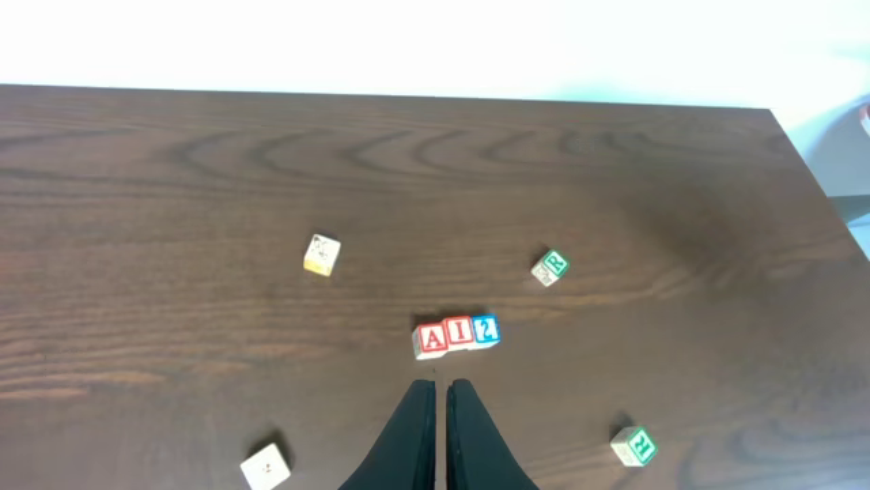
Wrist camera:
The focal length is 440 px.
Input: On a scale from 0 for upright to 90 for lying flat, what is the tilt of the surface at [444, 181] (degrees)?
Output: 90
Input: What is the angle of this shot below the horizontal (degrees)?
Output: 60
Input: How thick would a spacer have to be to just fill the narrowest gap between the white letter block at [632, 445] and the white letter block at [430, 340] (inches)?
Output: 8.5
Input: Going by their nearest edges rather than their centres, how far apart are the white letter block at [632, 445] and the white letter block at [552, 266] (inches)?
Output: 7.1
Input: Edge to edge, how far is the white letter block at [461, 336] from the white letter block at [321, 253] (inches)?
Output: 5.1
